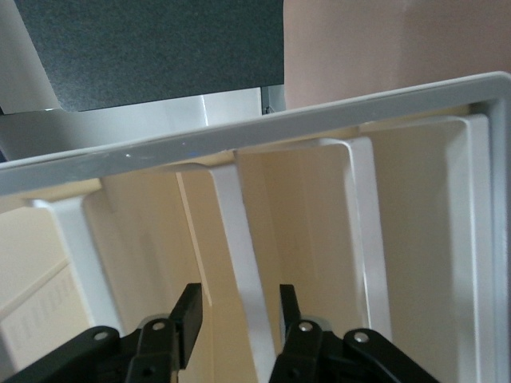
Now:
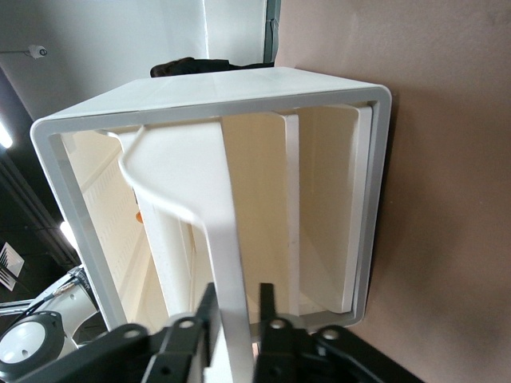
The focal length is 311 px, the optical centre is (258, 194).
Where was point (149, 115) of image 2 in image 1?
[106, 159]
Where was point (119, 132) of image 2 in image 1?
[54, 199]
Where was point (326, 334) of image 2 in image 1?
on the gripper
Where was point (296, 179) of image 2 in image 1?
[378, 249]
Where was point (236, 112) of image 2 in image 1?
[266, 139]
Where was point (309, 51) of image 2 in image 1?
[329, 96]
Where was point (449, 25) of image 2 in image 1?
out of view
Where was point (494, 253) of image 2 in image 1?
out of view
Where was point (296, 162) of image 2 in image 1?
[375, 220]
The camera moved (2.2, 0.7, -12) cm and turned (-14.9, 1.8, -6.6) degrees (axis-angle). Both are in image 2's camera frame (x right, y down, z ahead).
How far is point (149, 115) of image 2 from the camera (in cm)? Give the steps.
Same point in image 1: (106, 159)
Lens distortion: small
Without the rotation = (106, 159) rotated by (14.9, -1.8, 6.6) degrees = (92, 51)
Disparity in y = 51 − 115 = -64 px
Pixels from centre = 51 − 194 = -143 px
Depth = (focal length × move down − pixels from centre × move ahead) ÷ disparity = (311 × 0.7 − (-143) × (-12)) ÷ (-64) = (217.7 − 1716) ÷ (-64) = -1498.3 ÷ (-64) = 23.4 cm
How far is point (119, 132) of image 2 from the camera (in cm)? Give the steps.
Same point in image 1: (54, 199)
Lens distortion: small
Without the rotation = (54, 199) rotated by (14.9, -1.8, 6.6) degrees = (37, 90)
Disparity in x = 37 − 119 = -82 px
Pixels from centre = 37 − 258 = -221 px
Depth = (focal length × move right − pixels from centre × move ahead) ÷ disparity = (311 × 2.2 − (-221) × (-12)) ÷ (-82) = (684.2 − 2652) ÷ (-82) = -1967.8 ÷ (-82) = 24.0 cm
